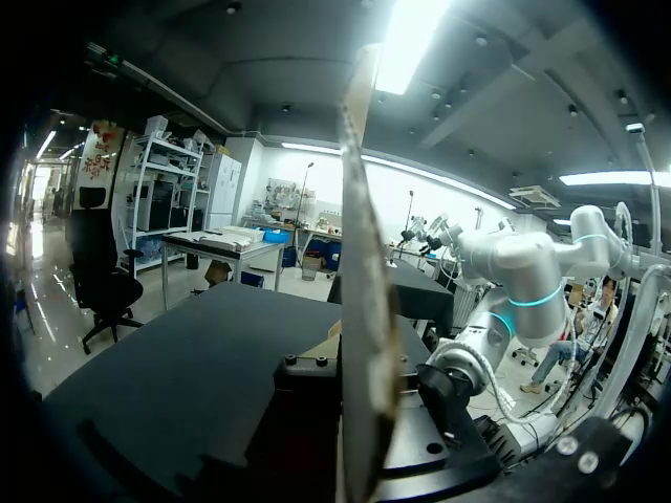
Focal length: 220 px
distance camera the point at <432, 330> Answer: From the viewpoint of this photo, the point at <432, 330> is 1636 mm away.
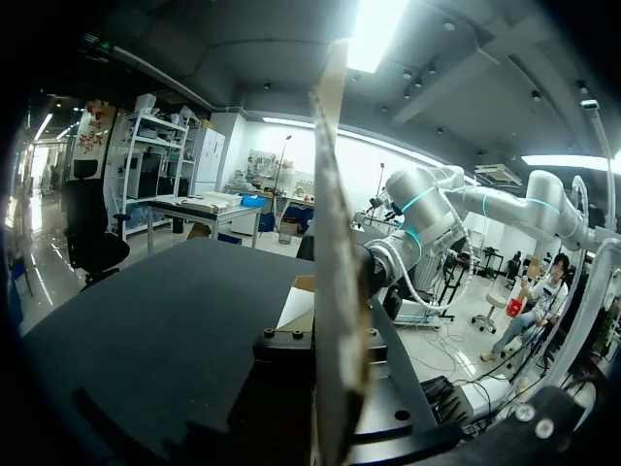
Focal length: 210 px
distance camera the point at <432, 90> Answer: From the viewpoint of this photo, the point at <432, 90> is 1990 mm away.
